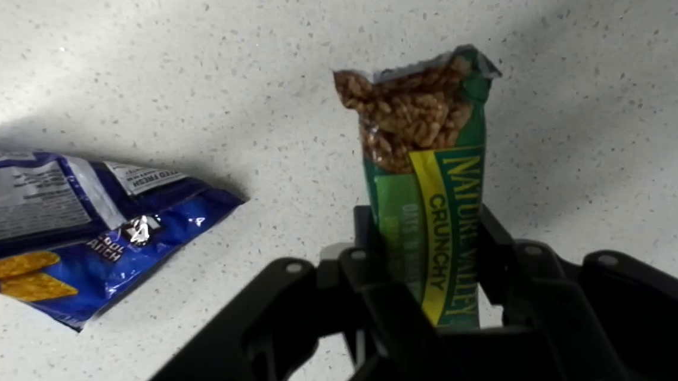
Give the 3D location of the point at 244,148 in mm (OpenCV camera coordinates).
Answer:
(-55, -24, 255)

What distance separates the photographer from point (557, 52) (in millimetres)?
246

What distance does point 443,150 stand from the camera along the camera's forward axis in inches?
5.25

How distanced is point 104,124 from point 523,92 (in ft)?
0.791

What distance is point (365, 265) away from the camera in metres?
0.121

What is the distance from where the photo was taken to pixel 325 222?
0.275 metres

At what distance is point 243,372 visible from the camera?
0.084m

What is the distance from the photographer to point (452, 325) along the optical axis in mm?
153

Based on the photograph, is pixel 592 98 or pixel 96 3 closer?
pixel 96 3

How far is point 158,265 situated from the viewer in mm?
278

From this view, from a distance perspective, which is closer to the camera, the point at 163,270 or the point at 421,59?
the point at 421,59

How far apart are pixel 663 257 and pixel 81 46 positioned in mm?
385

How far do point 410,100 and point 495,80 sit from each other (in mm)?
144

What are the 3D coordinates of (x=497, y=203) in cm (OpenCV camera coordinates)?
(10.1, 0.8, 27.7)

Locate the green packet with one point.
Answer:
(430, 197)

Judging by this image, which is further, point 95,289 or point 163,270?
point 163,270

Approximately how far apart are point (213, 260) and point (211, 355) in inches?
7.84

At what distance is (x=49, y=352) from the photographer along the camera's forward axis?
29.5cm
